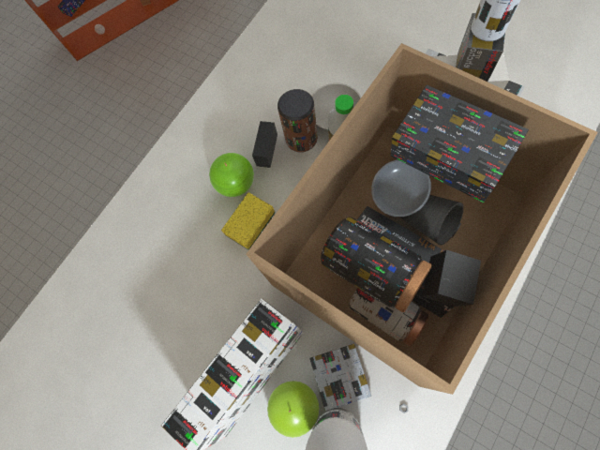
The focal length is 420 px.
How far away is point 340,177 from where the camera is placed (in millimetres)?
731

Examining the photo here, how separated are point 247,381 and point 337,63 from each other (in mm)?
678

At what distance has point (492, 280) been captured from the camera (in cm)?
58.8

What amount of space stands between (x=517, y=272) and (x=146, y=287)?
0.619m

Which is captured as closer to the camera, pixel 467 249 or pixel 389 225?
pixel 389 225

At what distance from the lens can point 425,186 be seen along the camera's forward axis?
0.666 m

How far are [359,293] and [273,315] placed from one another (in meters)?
0.165

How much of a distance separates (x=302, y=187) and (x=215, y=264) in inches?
11.37

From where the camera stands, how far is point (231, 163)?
76.0 cm

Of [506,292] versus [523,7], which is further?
[523,7]

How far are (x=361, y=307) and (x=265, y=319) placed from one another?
177mm

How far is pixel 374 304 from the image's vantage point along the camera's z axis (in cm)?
66.3

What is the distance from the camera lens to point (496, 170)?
57.5 centimetres

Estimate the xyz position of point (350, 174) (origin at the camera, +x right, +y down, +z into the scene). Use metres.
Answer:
(0.094, -0.094, 0.780)

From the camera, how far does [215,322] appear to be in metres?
0.745

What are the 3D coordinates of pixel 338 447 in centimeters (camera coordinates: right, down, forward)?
(4.2, 24.3, 45.3)

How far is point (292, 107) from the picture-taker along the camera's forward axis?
734 millimetres

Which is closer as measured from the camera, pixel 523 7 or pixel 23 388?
pixel 23 388

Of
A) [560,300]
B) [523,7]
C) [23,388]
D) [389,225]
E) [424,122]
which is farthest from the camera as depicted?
[560,300]

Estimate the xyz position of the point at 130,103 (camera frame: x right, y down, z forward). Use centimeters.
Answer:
(-72.4, -52.0, 177.9)

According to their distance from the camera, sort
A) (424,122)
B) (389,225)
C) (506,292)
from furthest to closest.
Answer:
1. (389,225)
2. (424,122)
3. (506,292)

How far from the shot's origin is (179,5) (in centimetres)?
193.7

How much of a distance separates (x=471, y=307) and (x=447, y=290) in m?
0.070
